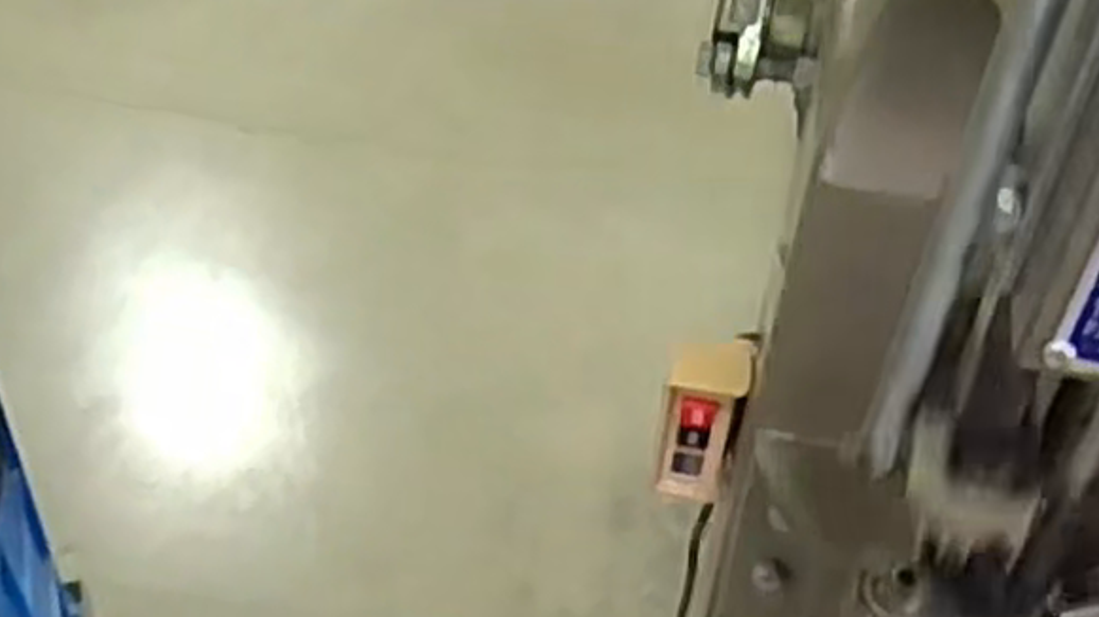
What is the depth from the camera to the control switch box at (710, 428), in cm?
80.4
